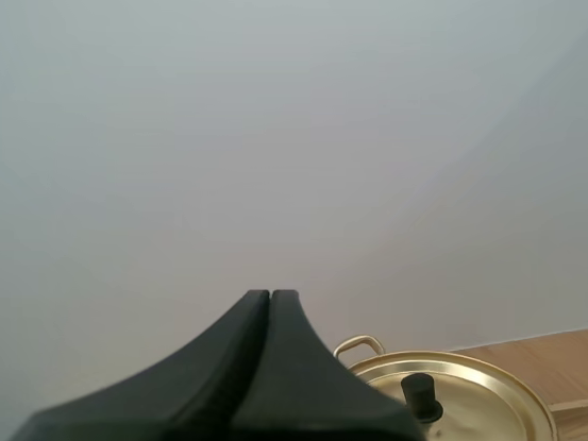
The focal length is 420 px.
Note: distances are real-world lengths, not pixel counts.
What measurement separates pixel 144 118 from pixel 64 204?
13.5 centimetres

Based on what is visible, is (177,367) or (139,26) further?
(139,26)

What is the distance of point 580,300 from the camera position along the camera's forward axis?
481mm

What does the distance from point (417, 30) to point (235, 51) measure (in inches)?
7.59

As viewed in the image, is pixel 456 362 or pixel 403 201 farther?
pixel 403 201

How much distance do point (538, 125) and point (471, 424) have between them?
334 mm

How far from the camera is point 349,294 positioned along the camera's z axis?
0.488 metres

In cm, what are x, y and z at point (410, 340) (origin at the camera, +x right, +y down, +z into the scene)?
(14.2, 14.6, 49.8)

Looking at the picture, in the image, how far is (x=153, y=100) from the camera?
445 mm

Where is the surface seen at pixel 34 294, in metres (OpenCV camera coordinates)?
(-0.302, 0.087, 0.498)

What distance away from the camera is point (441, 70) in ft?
1.417

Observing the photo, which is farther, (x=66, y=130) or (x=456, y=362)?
(x=66, y=130)

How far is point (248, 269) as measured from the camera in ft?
1.592

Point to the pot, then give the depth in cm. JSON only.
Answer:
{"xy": [469, 414], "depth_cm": 28.2}

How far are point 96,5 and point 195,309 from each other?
13.52 inches

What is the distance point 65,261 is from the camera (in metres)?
0.489

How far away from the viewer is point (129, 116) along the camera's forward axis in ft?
1.475

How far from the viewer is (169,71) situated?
43.8 cm
